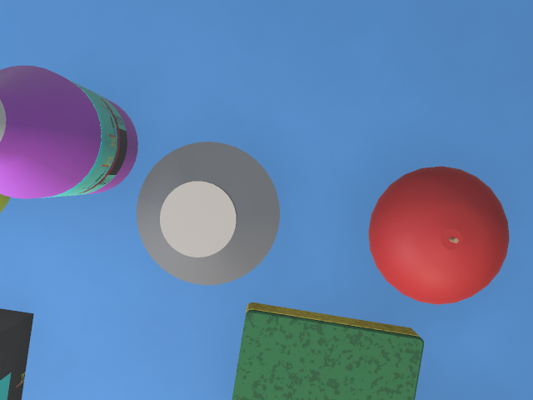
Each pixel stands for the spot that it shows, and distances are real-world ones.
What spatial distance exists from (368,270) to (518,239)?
0.094 meters

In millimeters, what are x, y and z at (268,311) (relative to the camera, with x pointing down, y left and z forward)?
(65, -1, 494)

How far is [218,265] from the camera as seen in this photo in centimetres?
37.1

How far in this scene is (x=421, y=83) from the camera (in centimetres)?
51.8

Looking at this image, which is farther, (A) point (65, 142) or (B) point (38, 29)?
(B) point (38, 29)

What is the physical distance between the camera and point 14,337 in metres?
0.485

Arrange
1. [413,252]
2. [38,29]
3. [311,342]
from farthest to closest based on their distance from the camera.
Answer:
1. [38,29]
2. [311,342]
3. [413,252]

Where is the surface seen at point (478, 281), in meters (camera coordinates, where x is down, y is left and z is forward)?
(0.044, -0.115, 0.459)

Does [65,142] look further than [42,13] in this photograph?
No

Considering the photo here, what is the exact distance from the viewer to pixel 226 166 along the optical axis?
37.1 centimetres

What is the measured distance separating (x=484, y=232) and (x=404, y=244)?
0.043 meters

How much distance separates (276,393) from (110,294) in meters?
0.120

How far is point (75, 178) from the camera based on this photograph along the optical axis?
388 mm

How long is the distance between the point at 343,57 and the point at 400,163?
0.242 ft

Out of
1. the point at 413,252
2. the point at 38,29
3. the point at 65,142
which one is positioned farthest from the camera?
the point at 38,29

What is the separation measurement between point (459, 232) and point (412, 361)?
0.285ft

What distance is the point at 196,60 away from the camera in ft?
1.700

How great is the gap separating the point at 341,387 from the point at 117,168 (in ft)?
0.584

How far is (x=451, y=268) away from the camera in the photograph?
45.1 centimetres

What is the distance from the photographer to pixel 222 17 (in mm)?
518

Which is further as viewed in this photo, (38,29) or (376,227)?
(38,29)

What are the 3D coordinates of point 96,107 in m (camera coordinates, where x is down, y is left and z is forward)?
(-0.044, 0.082, 0.407)

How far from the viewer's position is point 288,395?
0.487 m
